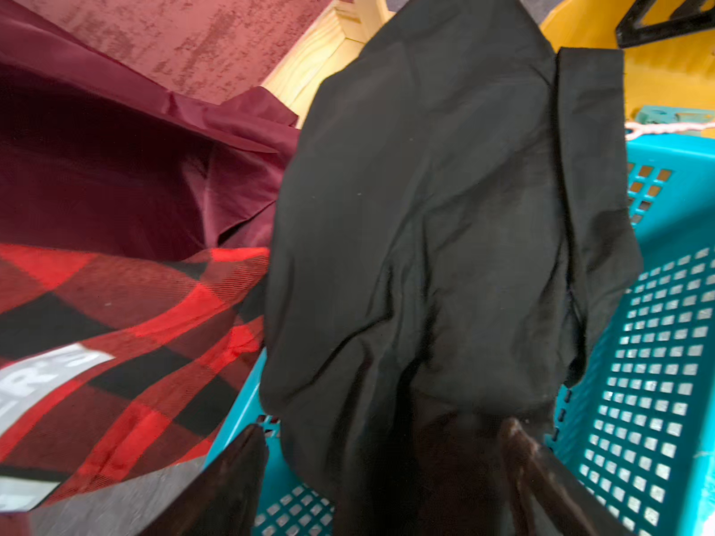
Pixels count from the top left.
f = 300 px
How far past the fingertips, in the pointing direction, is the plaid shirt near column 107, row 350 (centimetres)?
4.6
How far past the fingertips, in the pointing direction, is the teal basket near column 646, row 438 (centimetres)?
5.0
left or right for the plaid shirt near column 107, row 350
left
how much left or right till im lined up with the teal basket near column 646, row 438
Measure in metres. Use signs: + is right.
0.152
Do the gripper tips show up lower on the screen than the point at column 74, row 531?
no
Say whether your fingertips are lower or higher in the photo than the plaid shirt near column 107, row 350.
lower
